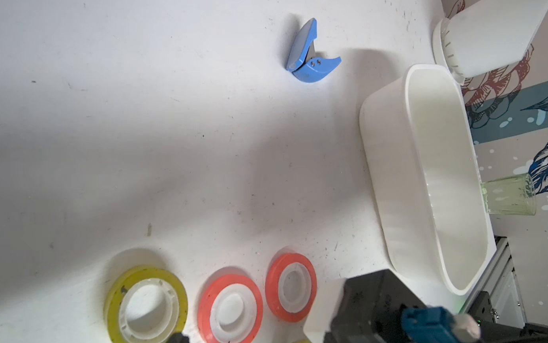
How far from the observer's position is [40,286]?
0.429ft

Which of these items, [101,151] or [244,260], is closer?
[101,151]

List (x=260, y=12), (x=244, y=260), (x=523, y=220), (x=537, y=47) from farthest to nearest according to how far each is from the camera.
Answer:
(x=523, y=220)
(x=537, y=47)
(x=260, y=12)
(x=244, y=260)

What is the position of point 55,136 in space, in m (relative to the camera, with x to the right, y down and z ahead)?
(-0.126, -0.018, 0.147)

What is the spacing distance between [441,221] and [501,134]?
37.0cm

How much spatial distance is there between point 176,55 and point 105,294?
0.16m

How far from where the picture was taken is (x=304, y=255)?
252 mm

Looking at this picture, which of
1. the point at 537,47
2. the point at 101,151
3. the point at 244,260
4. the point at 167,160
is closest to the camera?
the point at 101,151

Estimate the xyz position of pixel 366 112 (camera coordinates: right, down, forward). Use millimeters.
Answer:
(107, -63, 325)

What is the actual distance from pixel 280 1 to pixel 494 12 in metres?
0.39

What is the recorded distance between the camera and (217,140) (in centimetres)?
21.3

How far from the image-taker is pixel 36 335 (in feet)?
0.41

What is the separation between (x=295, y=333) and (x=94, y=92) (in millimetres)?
234

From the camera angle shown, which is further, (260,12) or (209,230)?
(260,12)

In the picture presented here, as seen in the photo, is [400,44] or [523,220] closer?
[400,44]

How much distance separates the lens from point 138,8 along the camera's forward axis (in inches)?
7.55

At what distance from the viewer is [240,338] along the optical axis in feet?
0.62

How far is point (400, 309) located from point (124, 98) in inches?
7.57

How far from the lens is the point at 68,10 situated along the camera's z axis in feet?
0.54

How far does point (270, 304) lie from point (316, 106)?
19.4 centimetres

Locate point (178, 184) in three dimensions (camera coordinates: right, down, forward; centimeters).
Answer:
(-6.9, 0.9, 18.7)

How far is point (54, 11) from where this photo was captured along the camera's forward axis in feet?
0.52

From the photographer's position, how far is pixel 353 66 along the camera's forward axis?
0.35m
